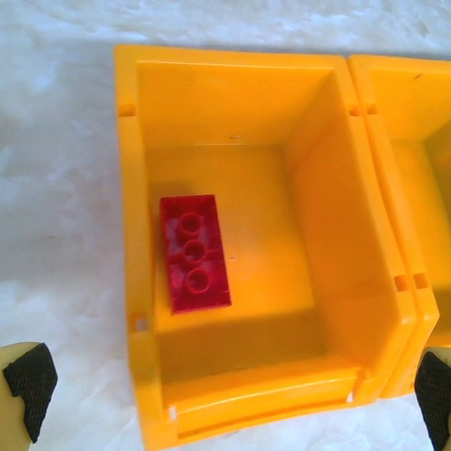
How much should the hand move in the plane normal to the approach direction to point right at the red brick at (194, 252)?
0.8 inches left; 1.1 inches down

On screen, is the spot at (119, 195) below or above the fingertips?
above

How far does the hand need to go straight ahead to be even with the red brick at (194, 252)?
roughly 4.2 inches

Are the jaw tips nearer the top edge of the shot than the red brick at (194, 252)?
no

